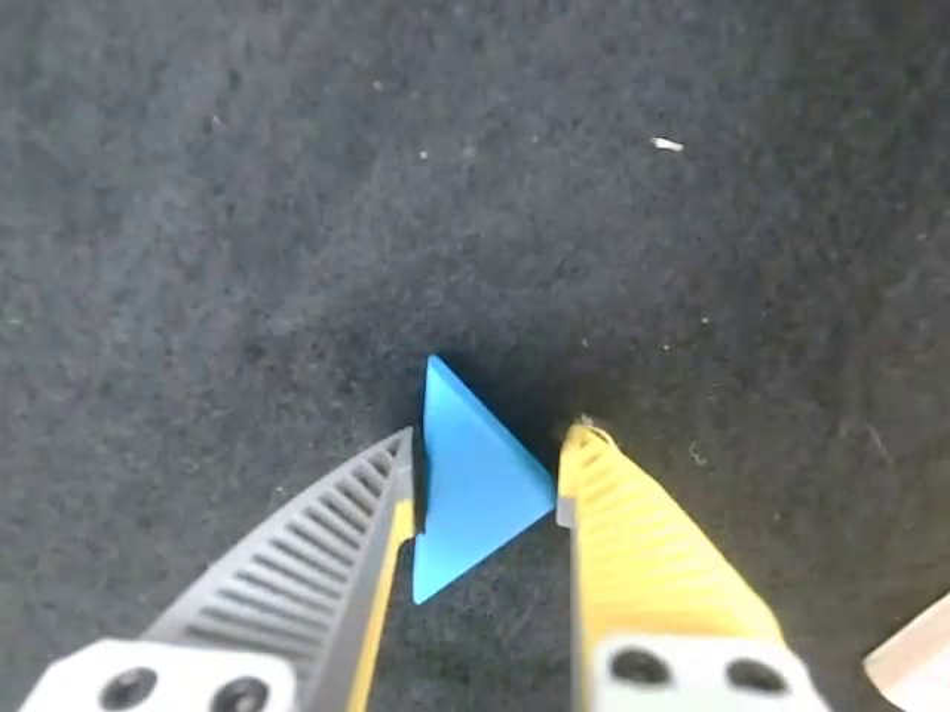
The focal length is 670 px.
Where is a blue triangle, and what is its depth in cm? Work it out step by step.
Pixel: (472, 478)
Edges: (425, 479), (554, 487)
Size in the image = sqrt((554 - 425)^2 + (487 - 479)^2) = 129 px
Actual size ≈ 2.1 cm
Distance from the camera = focal length * actual size / size in the image = 670 * 2.1 / 129 = 10.9 cm
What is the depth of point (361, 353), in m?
0.109
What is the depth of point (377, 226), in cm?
10.1
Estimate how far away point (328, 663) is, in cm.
7.6
